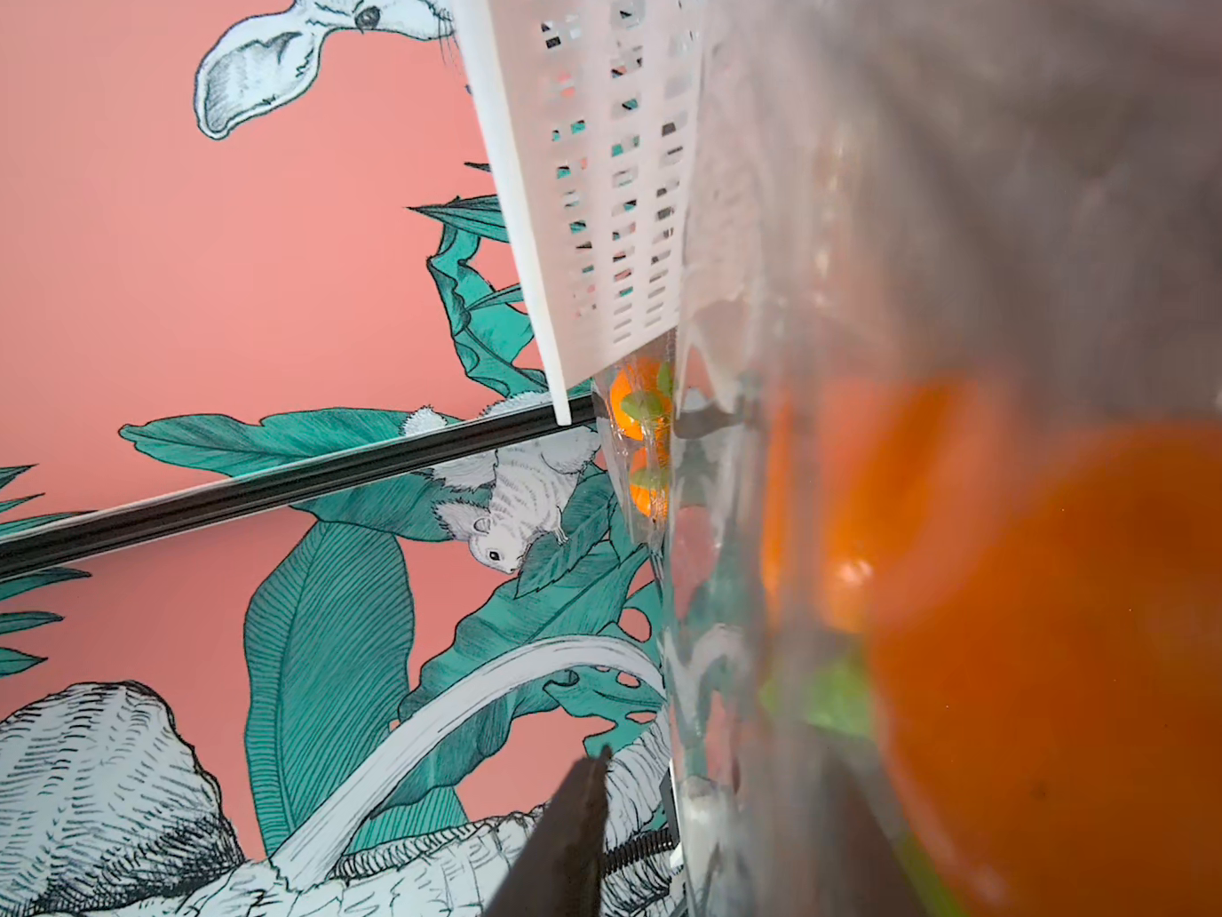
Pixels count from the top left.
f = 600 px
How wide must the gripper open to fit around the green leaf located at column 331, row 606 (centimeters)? Roughly 17.7 centimeters.
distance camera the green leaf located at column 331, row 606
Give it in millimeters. I'd say 737 millimeters.
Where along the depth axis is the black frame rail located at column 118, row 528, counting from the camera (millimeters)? I'd say 732 millimeters.
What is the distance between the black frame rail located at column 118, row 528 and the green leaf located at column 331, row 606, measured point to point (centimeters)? It's about 27.5 centimeters.
